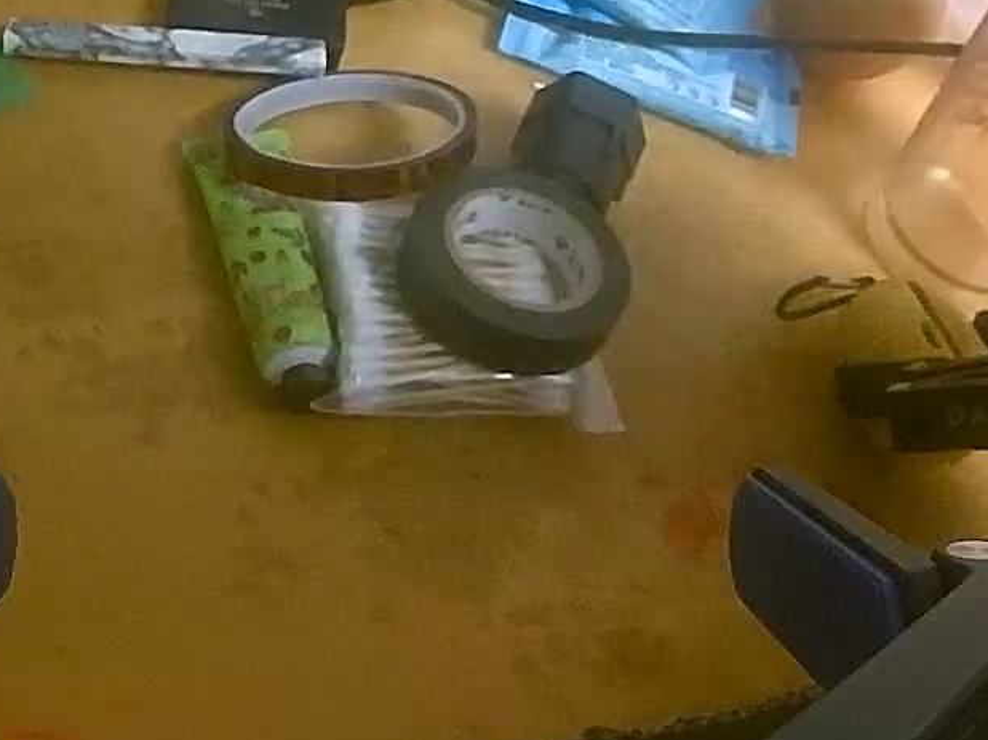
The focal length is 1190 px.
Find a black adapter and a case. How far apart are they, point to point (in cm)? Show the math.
Black adapter: pixel (581, 133), depth ≈ 33.7 cm
Case: pixel (908, 320), depth ≈ 35.6 cm
Gap in the image plane ≈ 12.6 cm
Depth gap = 35.6 - 33.7 = 1.9 cm
Distance = √(gap in the image plane² + depth gap²) = √(12.6² + 1.9²) = 12.7 cm
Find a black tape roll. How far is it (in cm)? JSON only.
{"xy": [517, 277], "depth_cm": 30.8}
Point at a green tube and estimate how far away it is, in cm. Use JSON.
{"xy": [269, 277], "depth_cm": 29.5}
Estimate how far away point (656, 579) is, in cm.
28.2
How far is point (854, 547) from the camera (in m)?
0.106
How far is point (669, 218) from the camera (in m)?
0.359
